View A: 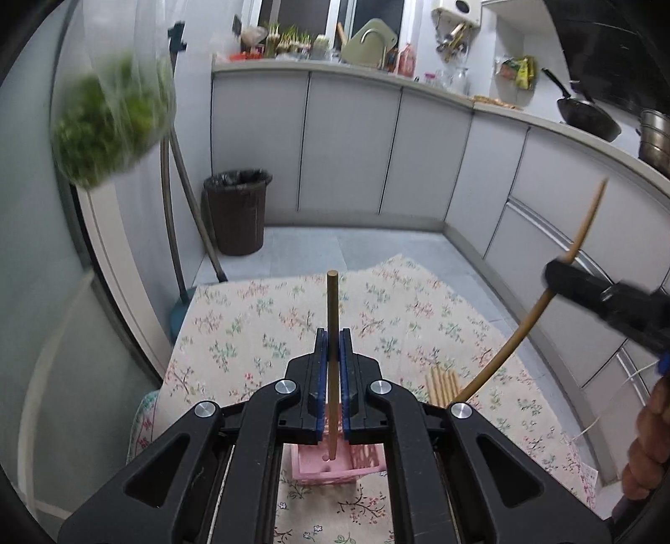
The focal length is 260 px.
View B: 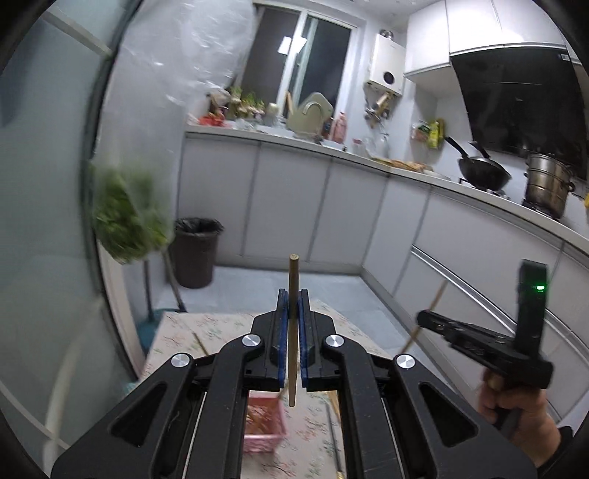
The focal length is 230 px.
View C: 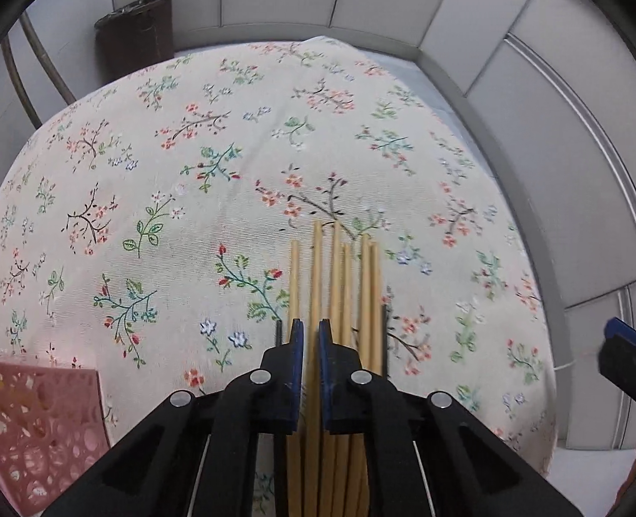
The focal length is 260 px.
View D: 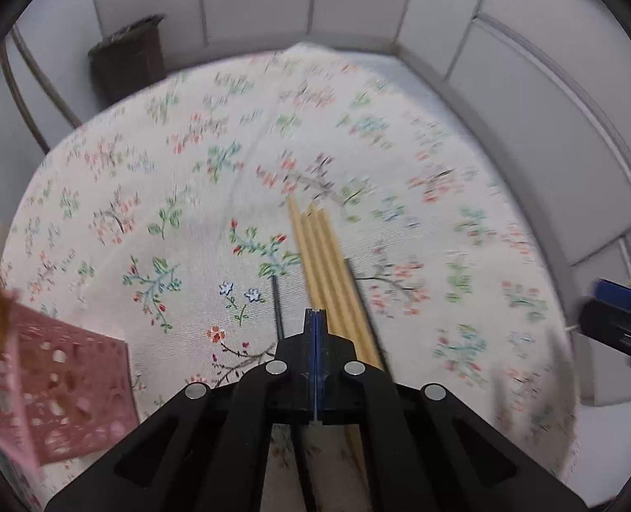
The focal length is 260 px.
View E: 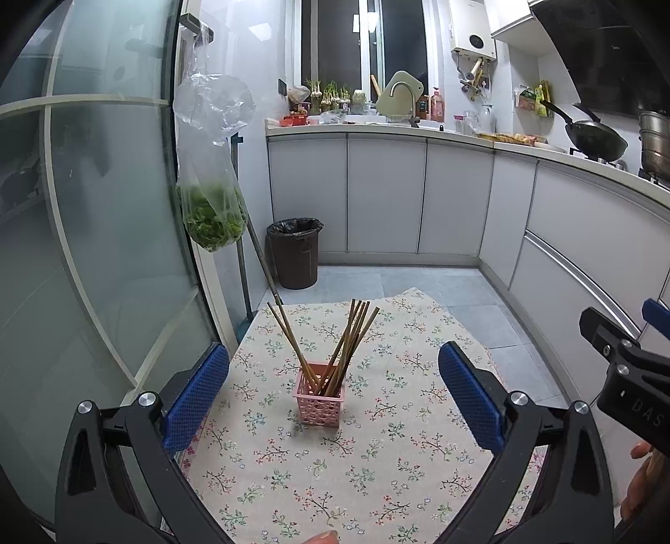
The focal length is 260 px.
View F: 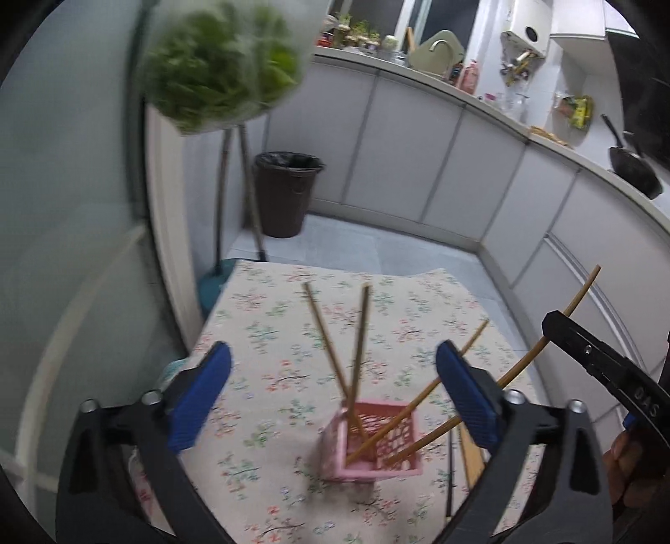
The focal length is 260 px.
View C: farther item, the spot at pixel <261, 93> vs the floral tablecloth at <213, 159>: the spot at pixel <261, 93>
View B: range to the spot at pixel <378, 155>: 1674 mm
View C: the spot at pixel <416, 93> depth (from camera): 729 mm
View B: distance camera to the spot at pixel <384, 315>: 1160 mm
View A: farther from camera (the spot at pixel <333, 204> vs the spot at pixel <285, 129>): the spot at pixel <333, 204>
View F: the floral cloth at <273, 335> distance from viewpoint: 364 mm
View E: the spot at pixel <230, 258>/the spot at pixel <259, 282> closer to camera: the spot at pixel <230, 258>
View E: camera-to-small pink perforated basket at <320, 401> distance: 364 mm
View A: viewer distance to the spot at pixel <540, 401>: 299 mm
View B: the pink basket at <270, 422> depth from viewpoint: 272 mm
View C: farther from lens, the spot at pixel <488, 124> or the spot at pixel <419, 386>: the spot at pixel <488, 124>
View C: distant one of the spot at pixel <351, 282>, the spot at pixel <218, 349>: the spot at pixel <351, 282>
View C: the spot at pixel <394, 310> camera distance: 149 mm
